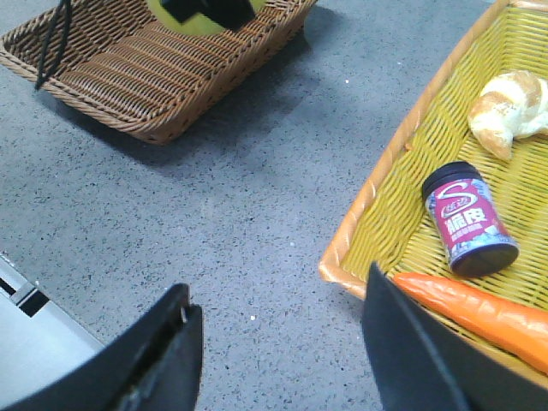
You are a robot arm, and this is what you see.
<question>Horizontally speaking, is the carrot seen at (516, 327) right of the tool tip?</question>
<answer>yes</answer>
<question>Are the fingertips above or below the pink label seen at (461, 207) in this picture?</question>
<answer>below</answer>
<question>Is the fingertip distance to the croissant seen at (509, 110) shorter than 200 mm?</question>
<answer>no</answer>
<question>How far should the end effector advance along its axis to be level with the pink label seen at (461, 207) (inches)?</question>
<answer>about 7.6 in</answer>
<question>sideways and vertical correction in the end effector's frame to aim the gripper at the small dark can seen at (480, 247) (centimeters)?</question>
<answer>13.9 cm to the right, 6.5 cm down</answer>
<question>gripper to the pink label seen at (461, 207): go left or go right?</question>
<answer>right</answer>
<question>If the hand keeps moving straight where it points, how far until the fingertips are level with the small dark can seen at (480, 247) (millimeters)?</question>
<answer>about 163 mm</answer>
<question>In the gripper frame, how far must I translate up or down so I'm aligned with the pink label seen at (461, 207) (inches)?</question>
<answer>1.9 in down</answer>
